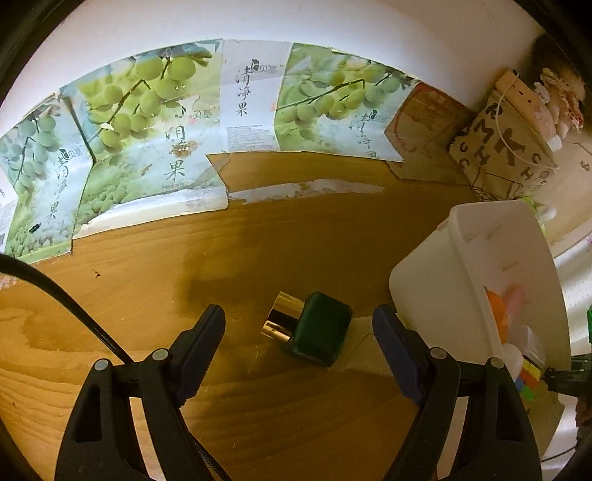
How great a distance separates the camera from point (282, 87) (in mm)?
181

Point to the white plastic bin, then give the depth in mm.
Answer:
(437,281), 116 mm

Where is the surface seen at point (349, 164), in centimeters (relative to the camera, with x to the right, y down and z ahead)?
(5.7, -8.9, 22.9)

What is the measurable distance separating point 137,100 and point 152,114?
0.91 inches

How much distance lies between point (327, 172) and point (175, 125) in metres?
0.163

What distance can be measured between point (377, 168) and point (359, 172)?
0.097 feet

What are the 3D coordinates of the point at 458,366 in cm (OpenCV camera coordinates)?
(6.1, 4.5, 6.0)

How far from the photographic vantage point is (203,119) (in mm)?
188

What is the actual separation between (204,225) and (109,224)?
8.9 centimetres

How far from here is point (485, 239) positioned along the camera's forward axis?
238 mm

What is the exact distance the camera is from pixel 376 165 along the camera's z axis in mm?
241

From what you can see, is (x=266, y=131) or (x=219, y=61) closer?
(x=219, y=61)

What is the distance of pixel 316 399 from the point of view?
127 mm

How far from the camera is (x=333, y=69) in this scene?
6.70 inches

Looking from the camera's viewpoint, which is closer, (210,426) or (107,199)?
(210,426)

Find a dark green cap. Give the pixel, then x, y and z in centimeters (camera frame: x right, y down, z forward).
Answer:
(321, 333), at (1.3, 4.5, 11.1)

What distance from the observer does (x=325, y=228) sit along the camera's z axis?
0.186m

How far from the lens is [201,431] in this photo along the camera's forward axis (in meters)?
0.100

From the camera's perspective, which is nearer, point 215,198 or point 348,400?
point 348,400

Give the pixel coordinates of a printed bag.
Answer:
(500, 148)

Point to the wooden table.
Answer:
(222, 266)
